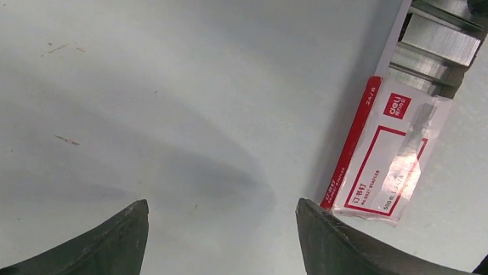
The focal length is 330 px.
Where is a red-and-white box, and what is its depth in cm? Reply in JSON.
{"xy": [399, 120], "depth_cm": 14.5}
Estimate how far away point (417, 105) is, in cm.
14.4
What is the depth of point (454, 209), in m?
0.180
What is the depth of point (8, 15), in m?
0.120
